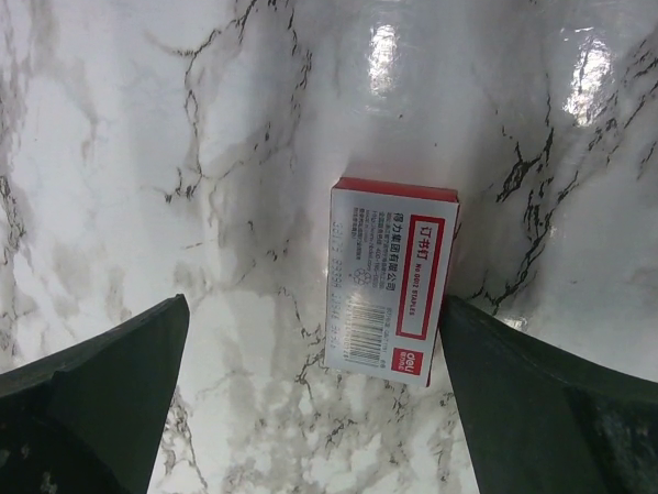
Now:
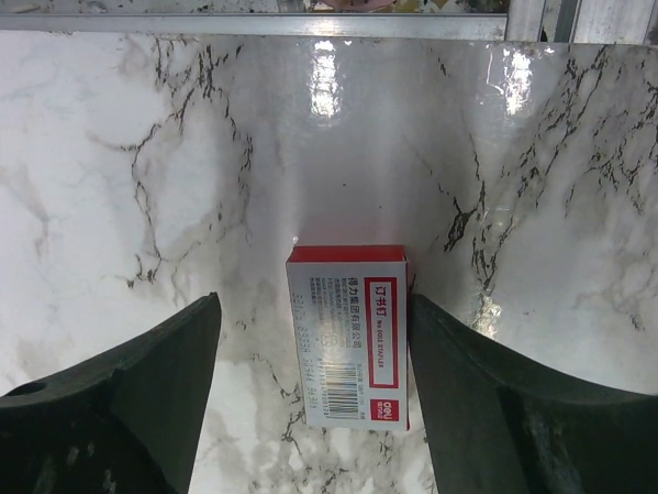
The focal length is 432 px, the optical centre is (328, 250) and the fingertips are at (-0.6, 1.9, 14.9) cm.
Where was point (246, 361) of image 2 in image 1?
[271, 294]
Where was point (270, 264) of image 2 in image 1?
[311, 193]
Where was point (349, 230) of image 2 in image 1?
[400, 166]
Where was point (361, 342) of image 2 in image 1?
[396, 285]
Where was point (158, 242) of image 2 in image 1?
[201, 157]
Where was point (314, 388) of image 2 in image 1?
[338, 327]
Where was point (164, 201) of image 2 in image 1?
[212, 114]
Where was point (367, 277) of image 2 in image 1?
[414, 215]
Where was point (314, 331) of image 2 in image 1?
[349, 266]
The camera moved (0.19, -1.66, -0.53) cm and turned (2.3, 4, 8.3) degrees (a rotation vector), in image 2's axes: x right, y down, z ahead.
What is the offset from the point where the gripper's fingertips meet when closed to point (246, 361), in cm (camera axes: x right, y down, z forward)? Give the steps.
In image 1: (271, 294)
Lens distortion: small
Corrected for the turn = (271, 294) rotated by (-2.3, -4, -8.3) degrees = (248, 322)
Shift in y = 322 − 361 = -39 px
Pixels from centre = 322 − 250 = 72 px
Depth = (focal length × move down − pixels from centre × move ahead) / shift = (432 × (-1.66) − 72 × (-0.53)) / (-39) = (-717.12 − (-38.16)) / (-39) = -678.96 / (-39) = 17.4 cm
Right of the camera = (x − centre x) × depth / focal length = (246 − 328) × 17.4 / 432 = -3.3 cm
Down from the camera = (y − centre y) × depth / focal length = (361 − 250) × 17.4 / 432 = 4.5 cm
Offset = (right, down, depth) − fingertips = (-3.3, 4.5, 17.4) − (-0.6, 1.9, 14.9) = (-2.7, 2.6, 2.5) cm
Would closing now pinch that exact spot? no
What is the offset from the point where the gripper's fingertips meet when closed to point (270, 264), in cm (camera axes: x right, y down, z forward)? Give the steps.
In image 1: (311, 193)
Lens distortion: small
Corrected for the turn = (311, 193) rotated by (-2.3, -4, -8.3) degrees = (274, 215)
Shift in y = 215 − 264 = -49 px
Pixels from centre = 215 − 250 = -35 px
Depth = (focal length × move down − pixels from centre × move ahead) / shift = (432 × (-1.66) − (-35) × (-0.53)) / (-49) = (-717.12 − 18.55) / (-49) = -735.67 / (-49) = 15.0 cm
Right of the camera = (x − centre x) × depth / focal length = (270 − 328) × 15.0 / 432 = -2.0 cm
Down from the camera = (y − centre y) × depth / focal length = (264 − 250) × 15.0 / 432 = 0.5 cm
Offset = (right, down, depth) − fingertips = (-2.0, 0.5, 15.0) − (-0.6, 1.9, 14.9) = (-1.4, -1.4, 0.1) cm
Would closing now pinch that exact spot? maybe
